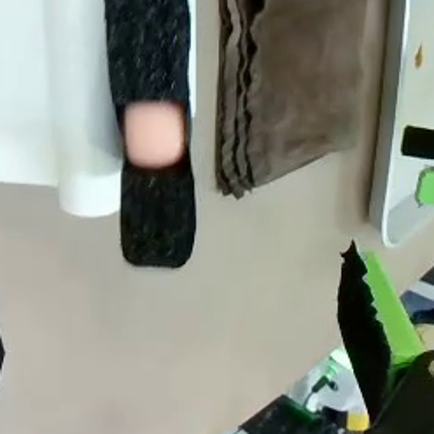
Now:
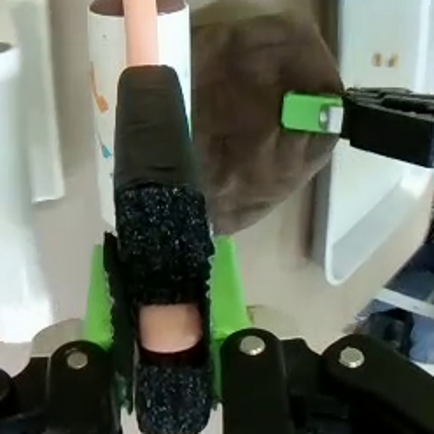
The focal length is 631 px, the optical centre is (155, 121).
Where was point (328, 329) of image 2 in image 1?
hidden
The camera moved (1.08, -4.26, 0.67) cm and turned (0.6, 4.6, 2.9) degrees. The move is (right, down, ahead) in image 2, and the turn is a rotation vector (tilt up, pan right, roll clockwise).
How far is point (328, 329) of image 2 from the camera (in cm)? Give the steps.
In image 1: hidden, so can't triangulate
Depth by eye ≈ 71.4 cm
